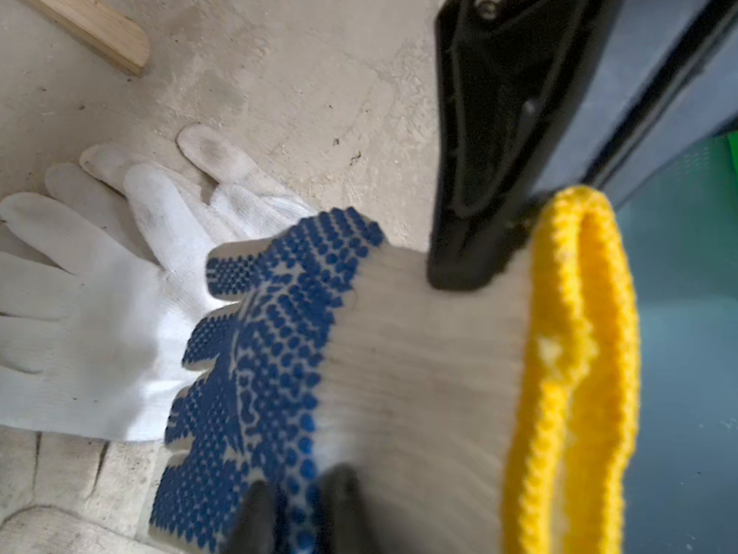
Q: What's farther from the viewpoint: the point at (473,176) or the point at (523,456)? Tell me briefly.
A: The point at (473,176), by depth.
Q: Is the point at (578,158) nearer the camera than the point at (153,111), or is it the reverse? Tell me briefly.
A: Going with the point at (578,158).
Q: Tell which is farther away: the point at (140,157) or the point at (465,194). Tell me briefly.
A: Farther: the point at (140,157)
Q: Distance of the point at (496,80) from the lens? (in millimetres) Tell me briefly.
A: Roughly 118 mm.
